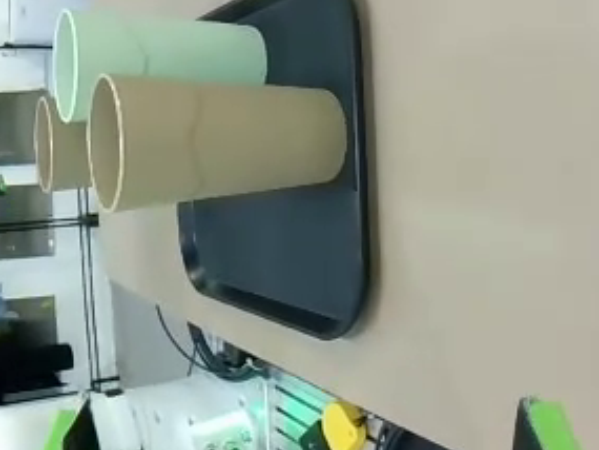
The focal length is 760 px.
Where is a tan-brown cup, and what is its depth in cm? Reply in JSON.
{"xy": [169, 139], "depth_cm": 43.6}
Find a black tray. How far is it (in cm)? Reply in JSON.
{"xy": [284, 255], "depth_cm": 59.5}
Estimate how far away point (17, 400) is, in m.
4.052
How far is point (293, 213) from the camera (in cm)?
57.6
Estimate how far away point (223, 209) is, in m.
0.699
